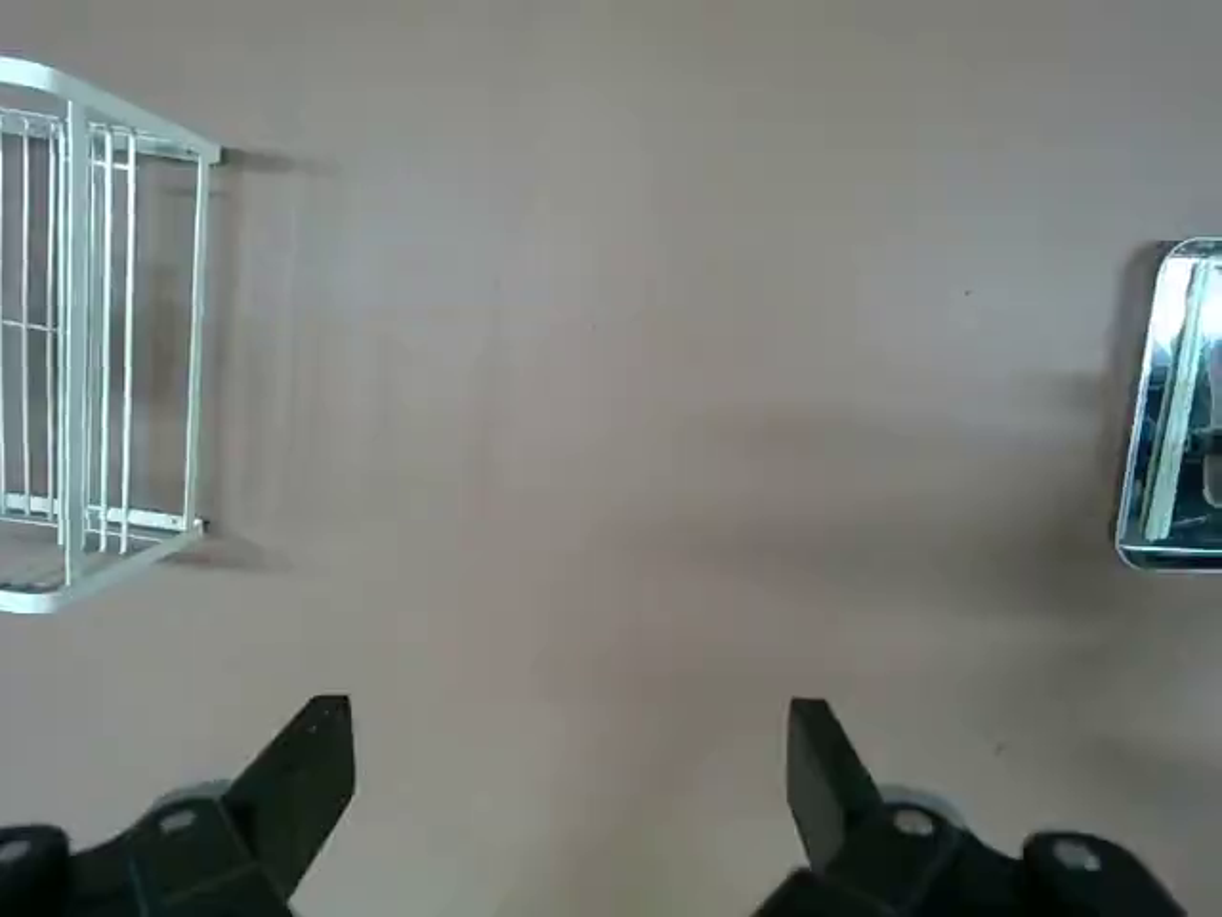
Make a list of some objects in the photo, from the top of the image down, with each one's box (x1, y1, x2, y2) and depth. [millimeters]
1. white wire rack: [0, 57, 221, 613], 576 mm
2. shiny metal tray: [1115, 239, 1222, 571], 601 mm

